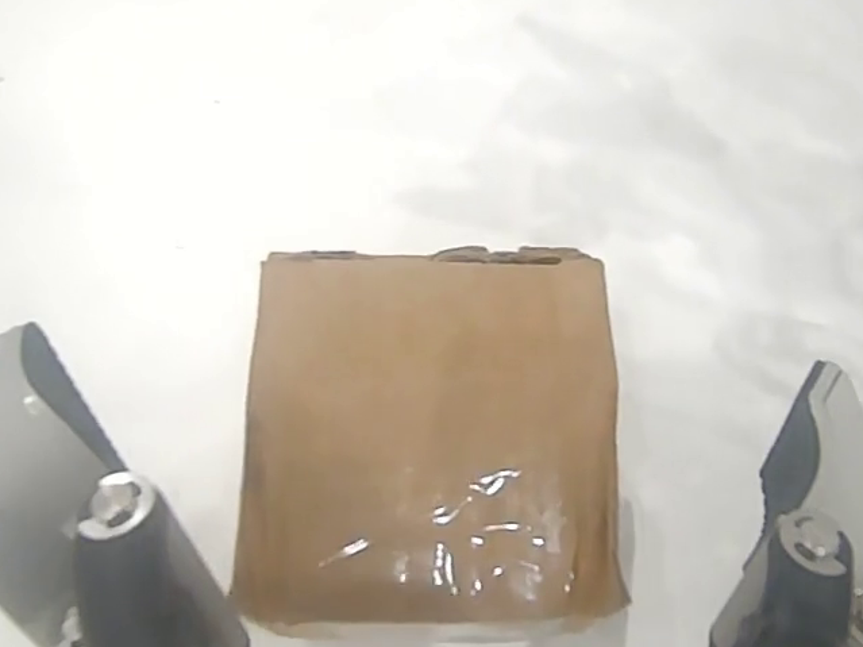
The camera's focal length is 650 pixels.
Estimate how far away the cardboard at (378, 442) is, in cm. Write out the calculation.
True span ≈ 7.7 cm
Opposite edges: (246, 442), (615, 442)
Apparent span = 615 - 246 = 369 px
Depth = focal length · true span / apparent span = 650 · 7.7 / 369 = 13.6 cm
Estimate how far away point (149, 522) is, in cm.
8.0
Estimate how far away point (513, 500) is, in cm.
12.8
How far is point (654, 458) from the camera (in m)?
0.219
